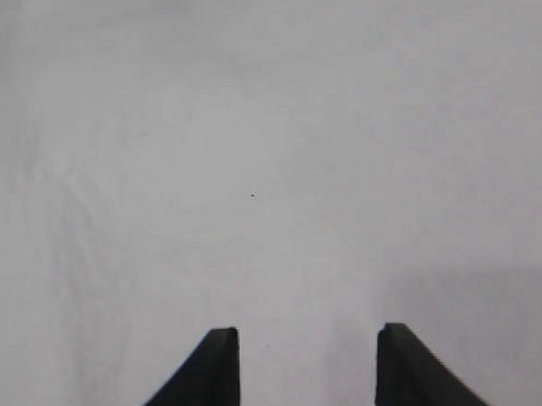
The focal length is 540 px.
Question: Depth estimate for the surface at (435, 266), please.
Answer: 225 mm

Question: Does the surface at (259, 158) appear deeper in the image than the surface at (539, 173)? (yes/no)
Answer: yes

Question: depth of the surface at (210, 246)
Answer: 256 mm

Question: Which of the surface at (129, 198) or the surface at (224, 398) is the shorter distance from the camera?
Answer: the surface at (224, 398)

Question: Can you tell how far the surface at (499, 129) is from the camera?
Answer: 264 mm

